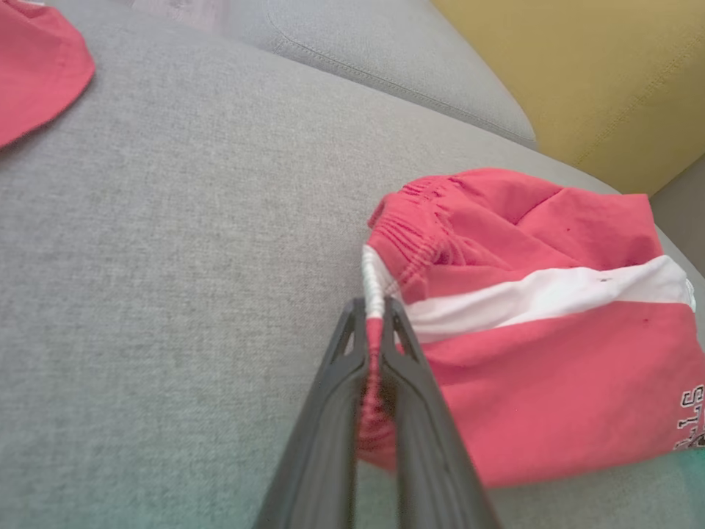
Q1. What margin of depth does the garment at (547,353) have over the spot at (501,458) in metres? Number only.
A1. 0.02

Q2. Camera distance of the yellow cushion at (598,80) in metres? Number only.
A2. 0.64

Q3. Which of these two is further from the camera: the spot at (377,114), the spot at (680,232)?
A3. spot at (680,232)

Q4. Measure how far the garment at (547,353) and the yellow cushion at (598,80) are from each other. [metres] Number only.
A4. 0.73

